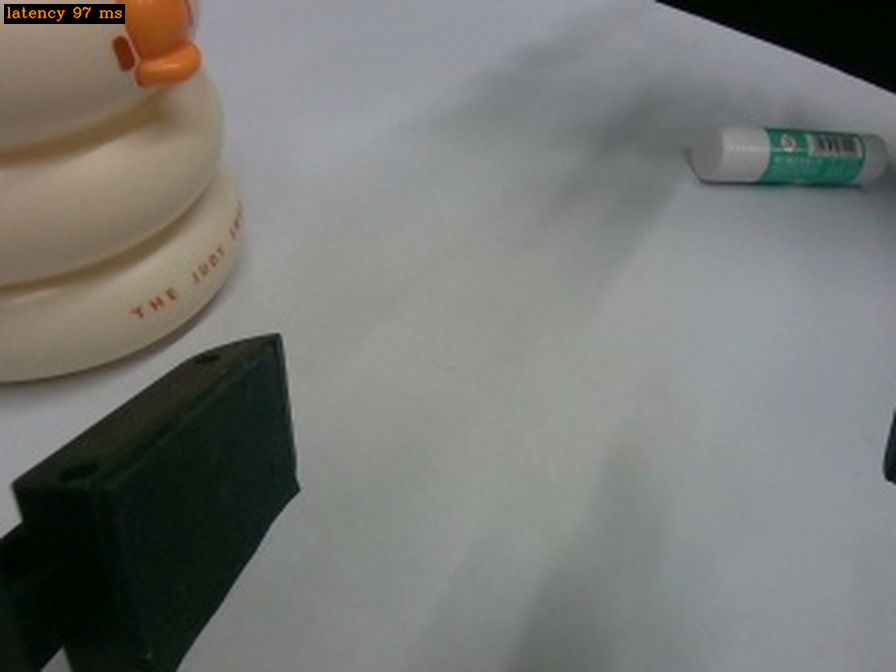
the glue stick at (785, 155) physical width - 2.4 cm
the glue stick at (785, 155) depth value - 28.1 cm
